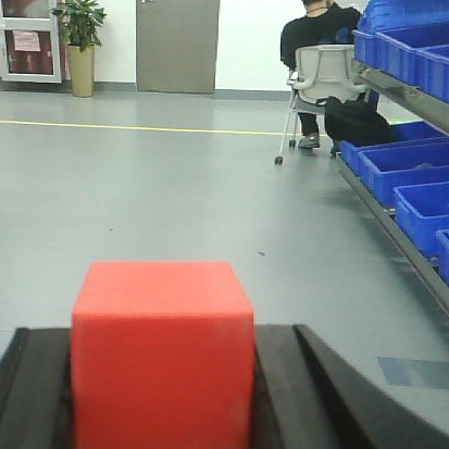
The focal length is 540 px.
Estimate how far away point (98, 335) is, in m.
0.09
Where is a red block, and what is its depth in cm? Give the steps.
Position in the image: (163, 344)
Opposite edges: (72, 369), (252, 369)
Size in pixels = 252 - 72 = 180 px
Physical size ~ 3.2 cm
Distance = focal length * physical size / size in pixels = 540 * 3.2 / 180 = 9.6 cm
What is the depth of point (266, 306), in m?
1.99
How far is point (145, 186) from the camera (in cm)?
315.5
